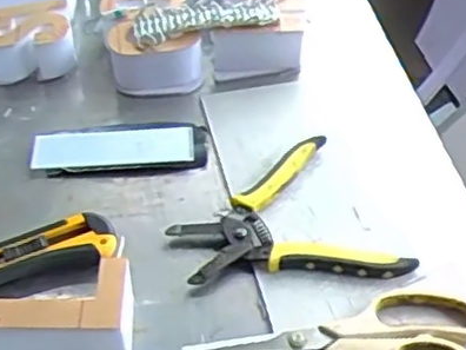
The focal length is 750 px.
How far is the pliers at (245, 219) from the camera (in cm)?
56.7
